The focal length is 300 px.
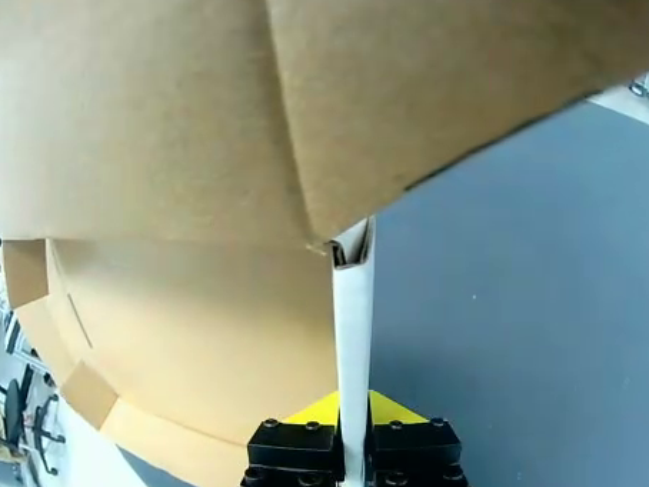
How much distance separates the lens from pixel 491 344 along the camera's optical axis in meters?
0.18

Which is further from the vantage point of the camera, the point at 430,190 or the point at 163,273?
the point at 430,190

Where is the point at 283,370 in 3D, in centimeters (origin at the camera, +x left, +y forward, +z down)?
(1.7, 11.2, 5.0)

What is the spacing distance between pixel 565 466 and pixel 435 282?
7.04 inches

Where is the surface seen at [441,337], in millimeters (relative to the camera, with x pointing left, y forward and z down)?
(-84, 199, 68)

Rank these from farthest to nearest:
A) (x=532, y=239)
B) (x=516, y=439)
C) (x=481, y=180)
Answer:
(x=481, y=180) > (x=532, y=239) > (x=516, y=439)

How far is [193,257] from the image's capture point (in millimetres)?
105

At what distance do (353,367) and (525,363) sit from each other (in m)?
0.17

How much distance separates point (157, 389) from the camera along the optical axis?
0.15m

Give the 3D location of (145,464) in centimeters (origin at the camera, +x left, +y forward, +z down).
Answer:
(19.5, 20.7, 21.9)

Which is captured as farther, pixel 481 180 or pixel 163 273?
pixel 481 180

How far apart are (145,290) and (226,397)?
0.215ft

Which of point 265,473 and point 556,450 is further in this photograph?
point 556,450

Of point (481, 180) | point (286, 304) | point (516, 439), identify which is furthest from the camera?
point (481, 180)

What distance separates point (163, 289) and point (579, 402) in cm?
26.0

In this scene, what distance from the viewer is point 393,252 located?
0.26 metres

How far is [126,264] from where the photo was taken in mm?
116

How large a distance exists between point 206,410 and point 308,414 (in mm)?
94

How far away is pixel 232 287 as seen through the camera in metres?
0.10

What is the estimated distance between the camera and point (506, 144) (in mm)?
292

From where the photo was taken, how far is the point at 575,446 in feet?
0.37

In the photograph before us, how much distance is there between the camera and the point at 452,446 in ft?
0.19

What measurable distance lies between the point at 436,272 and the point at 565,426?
6.30 inches
